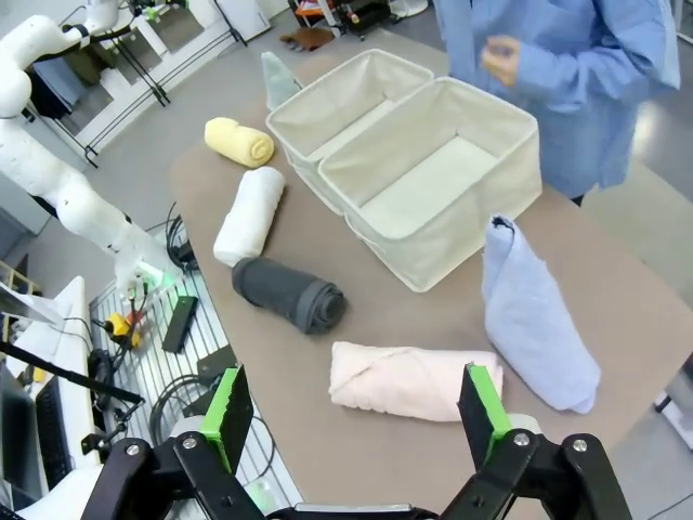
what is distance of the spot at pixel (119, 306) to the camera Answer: 104.7 cm
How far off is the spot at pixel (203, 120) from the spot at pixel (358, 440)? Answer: 310.7 cm
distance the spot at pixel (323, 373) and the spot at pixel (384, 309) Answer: 13.4 cm
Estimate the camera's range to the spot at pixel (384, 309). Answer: 59.0 cm
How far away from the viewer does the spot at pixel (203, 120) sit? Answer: 296.2 cm
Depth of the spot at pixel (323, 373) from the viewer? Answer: 57.4 cm
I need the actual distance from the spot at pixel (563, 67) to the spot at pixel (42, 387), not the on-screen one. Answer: 150.0 cm
